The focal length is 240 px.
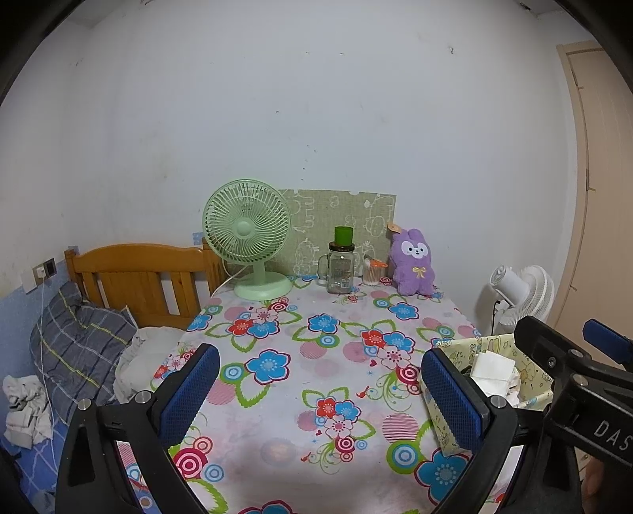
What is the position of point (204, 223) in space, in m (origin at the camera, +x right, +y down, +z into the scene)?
(-0.281, -0.131, 0.540)

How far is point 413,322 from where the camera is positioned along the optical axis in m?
0.564

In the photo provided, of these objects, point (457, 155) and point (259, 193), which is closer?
point (259, 193)

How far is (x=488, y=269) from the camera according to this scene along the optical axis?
2.732 ft

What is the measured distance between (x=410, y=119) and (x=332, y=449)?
2.863 ft

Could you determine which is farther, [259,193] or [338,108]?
[338,108]

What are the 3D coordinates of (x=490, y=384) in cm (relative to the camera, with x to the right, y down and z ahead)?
(23.8, 14.9, 25.3)

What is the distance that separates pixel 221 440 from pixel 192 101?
0.927 m

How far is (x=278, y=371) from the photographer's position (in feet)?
1.353

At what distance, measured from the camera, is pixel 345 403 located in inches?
13.61

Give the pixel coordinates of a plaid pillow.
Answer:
(79,336)

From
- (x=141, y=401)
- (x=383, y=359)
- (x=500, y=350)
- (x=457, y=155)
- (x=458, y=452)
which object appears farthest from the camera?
(x=457, y=155)

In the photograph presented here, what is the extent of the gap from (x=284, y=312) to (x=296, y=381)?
0.761 ft

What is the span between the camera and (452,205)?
2.430ft

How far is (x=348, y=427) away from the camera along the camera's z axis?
302mm

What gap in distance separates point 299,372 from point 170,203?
71.5 centimetres

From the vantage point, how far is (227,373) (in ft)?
1.290

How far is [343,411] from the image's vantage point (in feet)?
1.084
